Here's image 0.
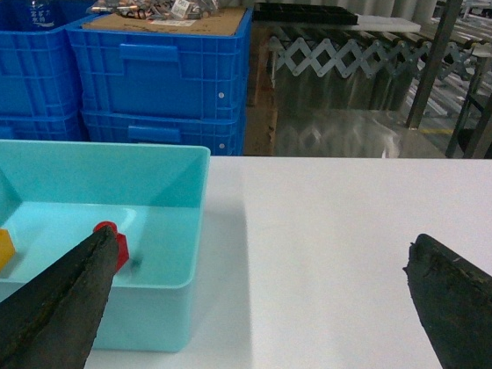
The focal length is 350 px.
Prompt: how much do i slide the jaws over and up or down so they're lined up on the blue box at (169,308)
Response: You point straight at the blue box at (169,308) after moving 5.7 cm to the left and 17.5 cm down.

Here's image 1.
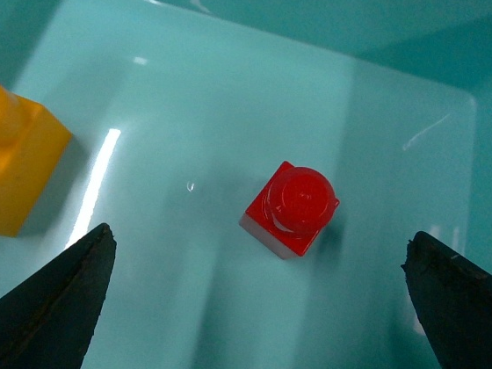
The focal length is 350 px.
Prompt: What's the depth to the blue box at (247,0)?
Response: The depth of the blue box at (247,0) is 19.3 cm.

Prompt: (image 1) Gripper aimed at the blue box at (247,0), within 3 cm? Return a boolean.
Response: false

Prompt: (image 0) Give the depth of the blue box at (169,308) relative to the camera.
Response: The depth of the blue box at (169,308) is 28.8 cm.

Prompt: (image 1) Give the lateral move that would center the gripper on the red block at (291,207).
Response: The lateral offset of the red block at (291,207) from the gripper fingertips is 1.4 cm to the right.

